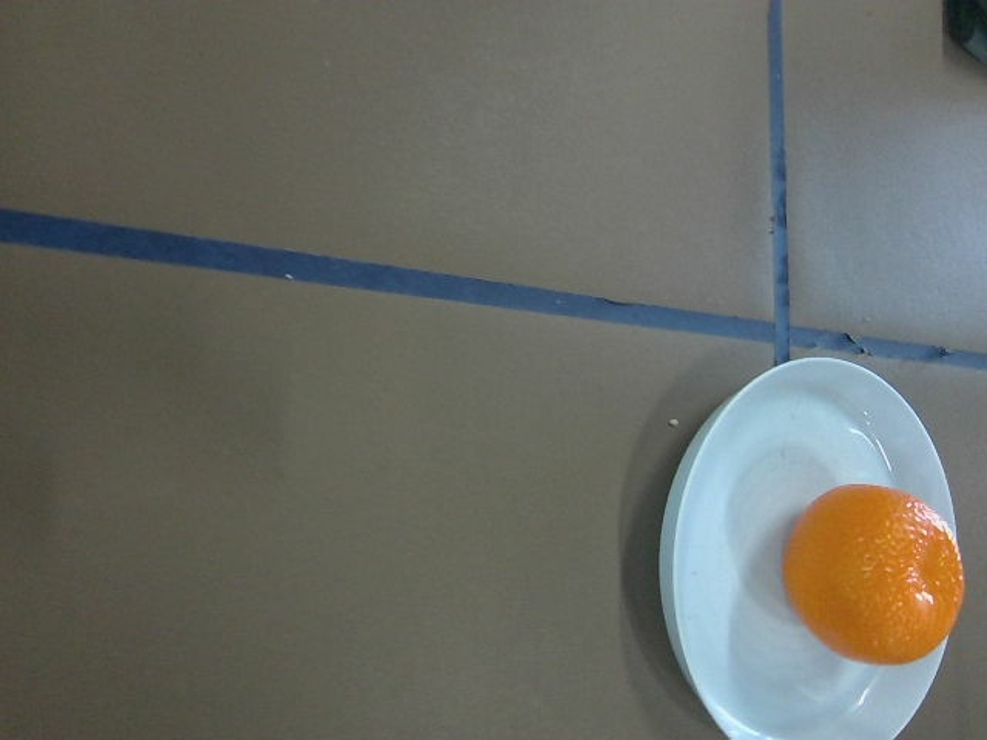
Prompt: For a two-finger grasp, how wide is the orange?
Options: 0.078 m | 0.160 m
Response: 0.078 m

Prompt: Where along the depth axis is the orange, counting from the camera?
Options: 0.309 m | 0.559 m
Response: 0.309 m

